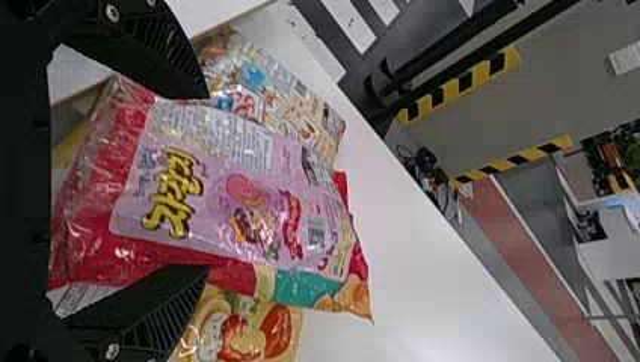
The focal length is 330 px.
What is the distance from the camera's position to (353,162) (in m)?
0.519

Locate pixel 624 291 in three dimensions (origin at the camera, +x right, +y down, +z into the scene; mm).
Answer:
(5568, 2096, 6069)

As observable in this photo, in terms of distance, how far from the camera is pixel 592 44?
64.93 inches

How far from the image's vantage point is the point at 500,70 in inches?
73.08

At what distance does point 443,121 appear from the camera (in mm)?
2205

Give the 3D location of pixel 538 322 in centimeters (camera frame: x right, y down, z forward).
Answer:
(185.9, 124.6, 283.6)

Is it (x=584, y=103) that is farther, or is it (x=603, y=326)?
(x=603, y=326)

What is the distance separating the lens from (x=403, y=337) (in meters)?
0.461

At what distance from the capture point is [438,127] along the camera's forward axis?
7.354 ft

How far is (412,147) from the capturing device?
229.7 cm

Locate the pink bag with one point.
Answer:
(242, 204)

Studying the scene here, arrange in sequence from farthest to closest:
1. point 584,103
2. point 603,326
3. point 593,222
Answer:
point 593,222
point 603,326
point 584,103

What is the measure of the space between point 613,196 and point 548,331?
13.696 feet

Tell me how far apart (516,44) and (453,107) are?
486 mm

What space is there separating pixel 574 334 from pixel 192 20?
4541 mm

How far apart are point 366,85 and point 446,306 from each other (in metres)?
1.825

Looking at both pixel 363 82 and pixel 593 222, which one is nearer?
pixel 363 82

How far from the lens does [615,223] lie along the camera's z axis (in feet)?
16.941
